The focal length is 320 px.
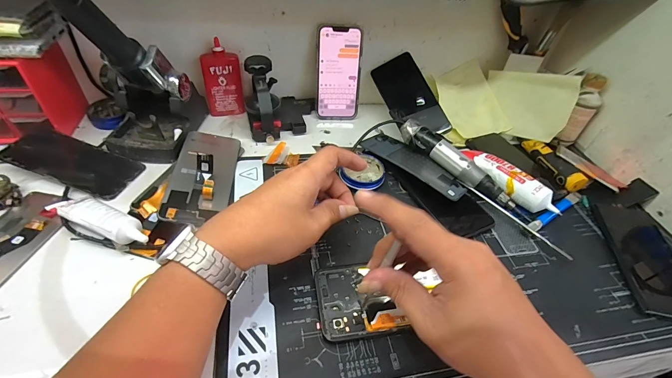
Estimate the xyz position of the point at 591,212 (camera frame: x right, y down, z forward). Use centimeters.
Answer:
(36.3, 3.4, 45.9)

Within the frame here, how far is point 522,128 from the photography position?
1.818 feet

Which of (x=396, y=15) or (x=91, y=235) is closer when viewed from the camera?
(x=91, y=235)

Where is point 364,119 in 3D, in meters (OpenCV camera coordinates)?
(0.052, -0.125, 0.586)

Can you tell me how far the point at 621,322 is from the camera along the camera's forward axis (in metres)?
0.349

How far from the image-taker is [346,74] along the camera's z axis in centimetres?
54.0

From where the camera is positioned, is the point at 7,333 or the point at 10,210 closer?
the point at 7,333

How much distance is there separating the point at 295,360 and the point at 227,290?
9.6 cm

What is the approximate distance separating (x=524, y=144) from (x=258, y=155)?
44.5cm

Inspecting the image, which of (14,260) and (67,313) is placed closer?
(67,313)

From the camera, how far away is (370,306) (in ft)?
1.070

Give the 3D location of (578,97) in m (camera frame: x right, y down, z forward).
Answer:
(0.386, -0.145, 0.513)

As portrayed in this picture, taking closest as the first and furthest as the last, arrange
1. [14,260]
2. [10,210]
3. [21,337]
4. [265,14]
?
[21,337]
[14,260]
[10,210]
[265,14]

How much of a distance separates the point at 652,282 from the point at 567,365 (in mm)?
448

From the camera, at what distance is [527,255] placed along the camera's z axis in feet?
1.317

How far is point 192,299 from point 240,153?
28.6 centimetres

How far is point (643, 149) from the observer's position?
1.571 feet

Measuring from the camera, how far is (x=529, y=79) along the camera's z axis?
0.543 meters

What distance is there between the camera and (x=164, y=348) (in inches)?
8.68

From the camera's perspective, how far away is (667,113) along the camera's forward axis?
449 mm

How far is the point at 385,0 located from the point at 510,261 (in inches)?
16.46

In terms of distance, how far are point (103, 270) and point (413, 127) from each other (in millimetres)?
432

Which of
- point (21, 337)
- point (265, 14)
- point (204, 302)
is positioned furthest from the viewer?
point (265, 14)
